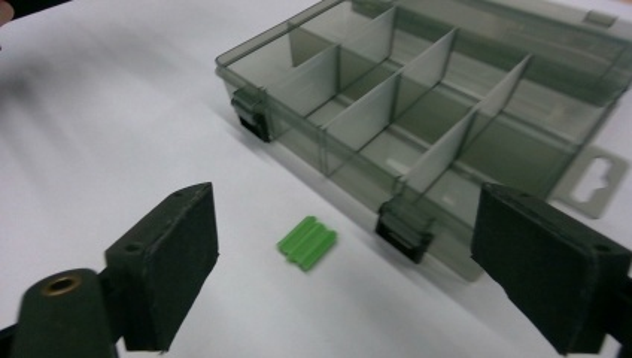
Not the pixel distance, the real one: how far is point (193, 161) from point (115, 30)?
Answer:
21.9 centimeters
How far does the camera sit from point (115, 30)?
Answer:
32.5 centimeters
Point (483, 103) — depth?
Answer:
17.0 centimeters
How far is point (193, 161) from me, looking through this camera?
Answer:
21.0 centimeters
Which one is closer up, point (105, 76) or point (316, 140)?
Answer:
Point (316, 140)
